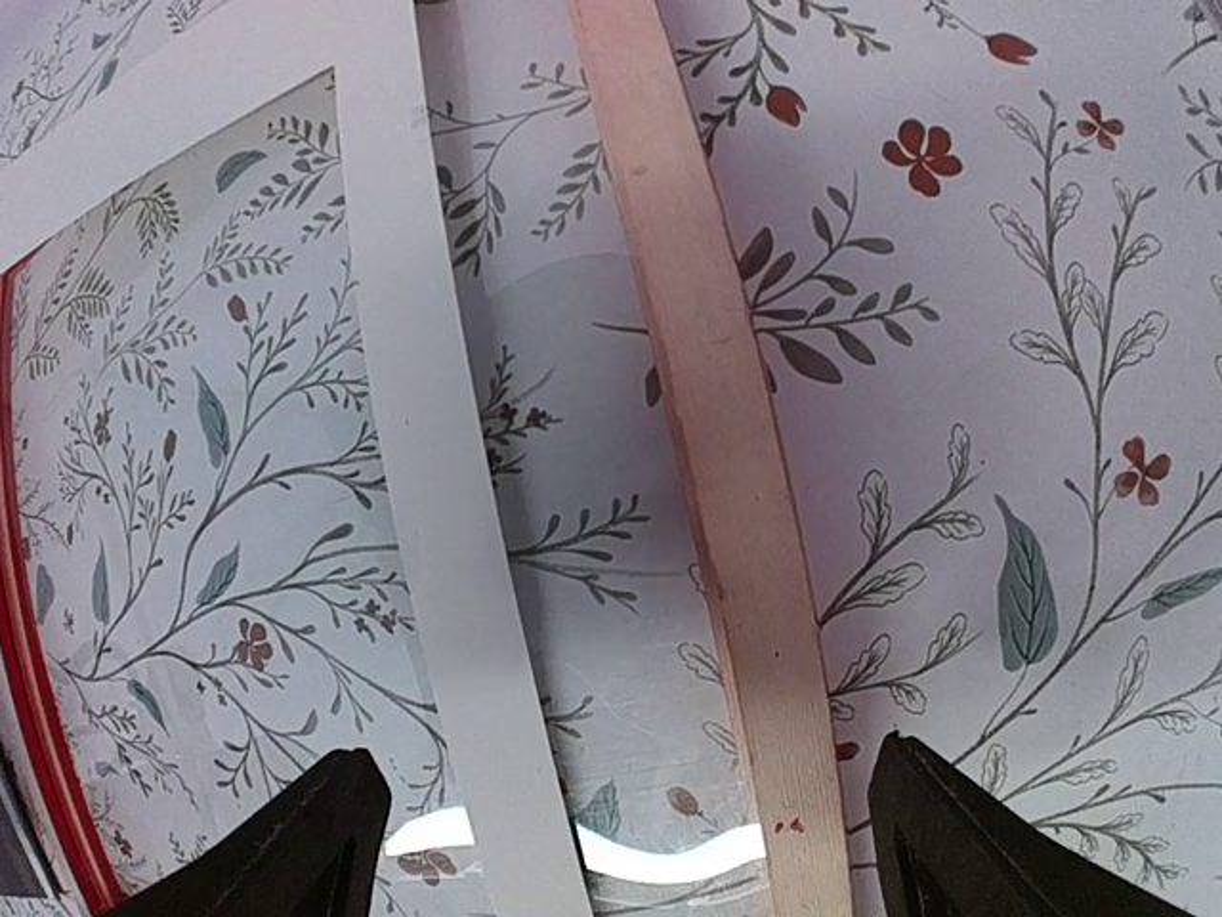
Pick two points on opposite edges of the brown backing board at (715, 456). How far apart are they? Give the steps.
Physical span ~ 1.8 cm
Edge pixels: (680, 464), (779, 442)
Apparent span = sqrt((779 - 680)**2 + (464 - 442)**2) = 101 px
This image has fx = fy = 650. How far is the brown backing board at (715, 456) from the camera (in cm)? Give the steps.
Depth = focal length * physical span / apparent span = 650 * 1.8 / 101 = 11.6 cm
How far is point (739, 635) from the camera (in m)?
0.114
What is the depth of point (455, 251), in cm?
14.3
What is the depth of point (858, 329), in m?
0.119
